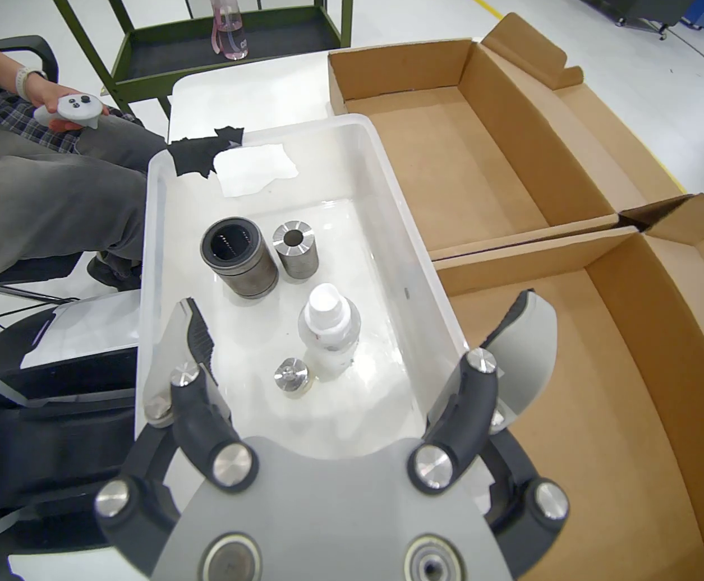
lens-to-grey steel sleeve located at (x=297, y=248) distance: 9.4in
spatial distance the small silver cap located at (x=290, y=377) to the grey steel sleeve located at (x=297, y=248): 4.3in
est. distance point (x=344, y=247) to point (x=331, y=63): 10.0in
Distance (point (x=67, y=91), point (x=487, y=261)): 28.4in
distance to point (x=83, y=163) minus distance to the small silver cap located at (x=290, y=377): 7.3in
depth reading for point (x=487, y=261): 8.5in
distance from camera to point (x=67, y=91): 15.7in
